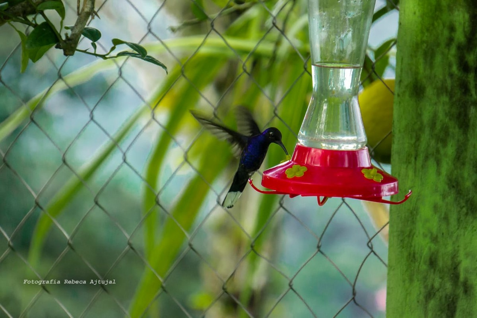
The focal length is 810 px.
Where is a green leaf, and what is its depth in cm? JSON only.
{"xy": [143, 59], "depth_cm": 102.8}
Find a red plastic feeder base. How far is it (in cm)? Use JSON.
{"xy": [330, 175], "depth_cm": 96.4}
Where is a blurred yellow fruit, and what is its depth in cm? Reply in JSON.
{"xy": [378, 117], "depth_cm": 123.7}
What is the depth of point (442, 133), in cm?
105.4
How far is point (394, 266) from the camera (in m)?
1.11
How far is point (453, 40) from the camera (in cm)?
103.7
